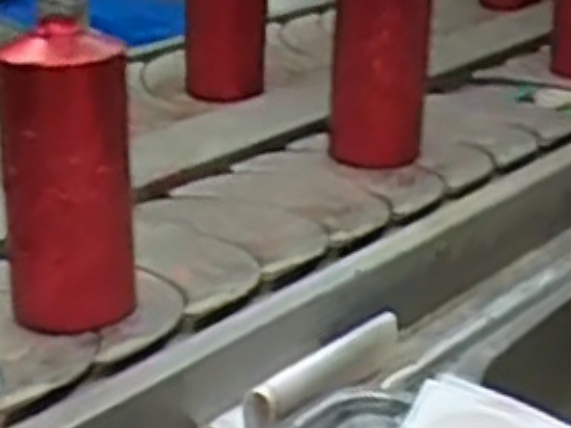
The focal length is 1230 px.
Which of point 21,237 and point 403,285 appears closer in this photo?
point 21,237

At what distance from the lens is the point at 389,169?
1.032 metres

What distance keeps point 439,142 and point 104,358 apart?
0.471 metres

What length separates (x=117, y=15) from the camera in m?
1.588

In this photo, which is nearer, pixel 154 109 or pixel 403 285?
pixel 403 285

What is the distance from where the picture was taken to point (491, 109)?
4.024ft

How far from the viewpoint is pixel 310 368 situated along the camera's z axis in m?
0.723

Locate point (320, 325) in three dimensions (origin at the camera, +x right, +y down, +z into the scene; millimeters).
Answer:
(23, 73, 813)

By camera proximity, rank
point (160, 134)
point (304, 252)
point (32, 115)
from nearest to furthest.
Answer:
point (32, 115), point (304, 252), point (160, 134)

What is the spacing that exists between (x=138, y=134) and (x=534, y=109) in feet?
1.301

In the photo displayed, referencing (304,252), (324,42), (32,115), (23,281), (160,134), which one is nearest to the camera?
(32,115)

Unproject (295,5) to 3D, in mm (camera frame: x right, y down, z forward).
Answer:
(13, -265, 1562)

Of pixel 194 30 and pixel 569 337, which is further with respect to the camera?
pixel 194 30

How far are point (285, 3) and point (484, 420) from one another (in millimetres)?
952

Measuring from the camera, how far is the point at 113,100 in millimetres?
731

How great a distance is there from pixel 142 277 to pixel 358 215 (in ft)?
0.636

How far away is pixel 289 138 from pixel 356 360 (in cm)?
38.3

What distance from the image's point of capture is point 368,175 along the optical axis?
3.411ft

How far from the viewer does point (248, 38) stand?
53.85 inches

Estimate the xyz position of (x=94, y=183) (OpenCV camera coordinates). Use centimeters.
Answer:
(-11.5, -1.8, 73.3)

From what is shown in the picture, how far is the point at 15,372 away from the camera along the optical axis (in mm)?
725

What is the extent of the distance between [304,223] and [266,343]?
0.518 ft

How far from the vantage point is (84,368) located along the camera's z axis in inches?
28.50
